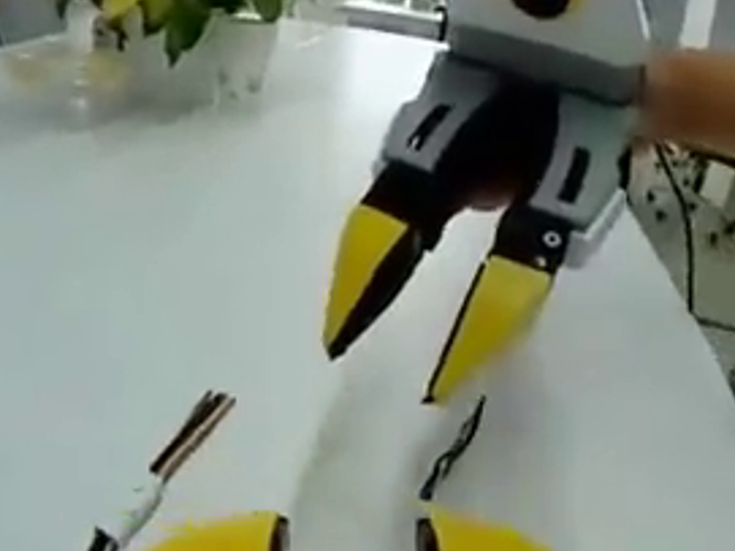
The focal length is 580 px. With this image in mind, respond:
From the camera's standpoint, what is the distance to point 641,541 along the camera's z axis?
0.210 m

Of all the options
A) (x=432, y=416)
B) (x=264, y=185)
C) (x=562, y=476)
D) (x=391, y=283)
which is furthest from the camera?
(x=264, y=185)

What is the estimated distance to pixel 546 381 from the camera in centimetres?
30.3

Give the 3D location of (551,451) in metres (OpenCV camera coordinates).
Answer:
(0.088, 0.085, 0.255)

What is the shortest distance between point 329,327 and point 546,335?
211 mm

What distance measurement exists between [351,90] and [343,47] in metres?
0.519

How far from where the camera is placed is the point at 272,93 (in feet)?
2.550

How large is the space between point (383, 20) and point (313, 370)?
3154 millimetres

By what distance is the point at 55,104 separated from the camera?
0.632 metres

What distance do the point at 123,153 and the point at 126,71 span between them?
175mm

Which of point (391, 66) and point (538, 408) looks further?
point (391, 66)

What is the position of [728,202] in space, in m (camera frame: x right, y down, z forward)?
(2.315, -0.447, 3.125)

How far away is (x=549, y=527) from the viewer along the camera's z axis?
0.215m

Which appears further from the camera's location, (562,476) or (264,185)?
(264,185)

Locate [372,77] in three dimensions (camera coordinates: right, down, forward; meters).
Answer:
(0.010, -0.358, 0.996)

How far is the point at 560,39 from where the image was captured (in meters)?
0.183

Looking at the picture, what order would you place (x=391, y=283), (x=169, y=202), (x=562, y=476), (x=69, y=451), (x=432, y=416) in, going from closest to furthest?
(x=391, y=283) < (x=69, y=451) < (x=562, y=476) < (x=432, y=416) < (x=169, y=202)

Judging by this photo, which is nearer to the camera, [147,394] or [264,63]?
[147,394]

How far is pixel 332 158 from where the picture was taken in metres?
0.567

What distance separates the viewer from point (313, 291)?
348 millimetres

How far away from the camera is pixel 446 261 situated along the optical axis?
0.408m

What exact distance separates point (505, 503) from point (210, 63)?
58.8 centimetres

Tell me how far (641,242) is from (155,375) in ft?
1.468
